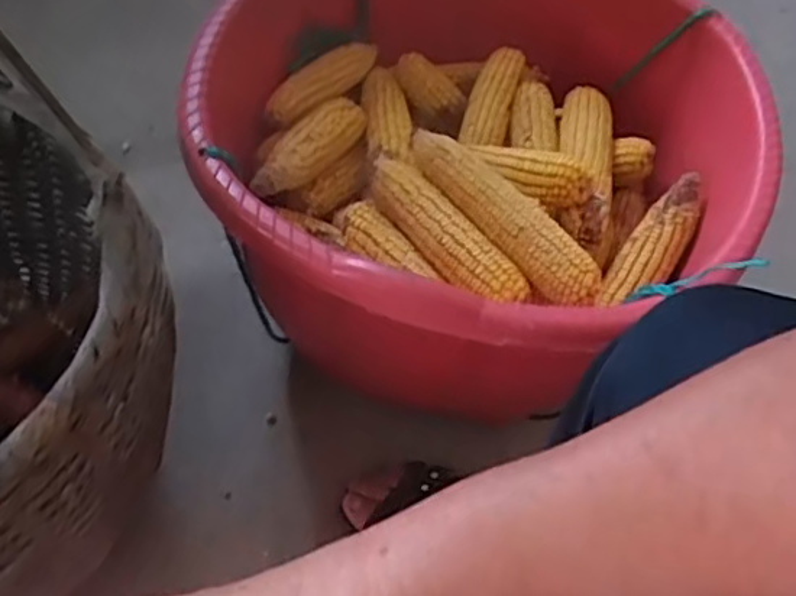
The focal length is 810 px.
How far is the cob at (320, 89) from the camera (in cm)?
78.6
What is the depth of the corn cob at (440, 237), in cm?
66.3
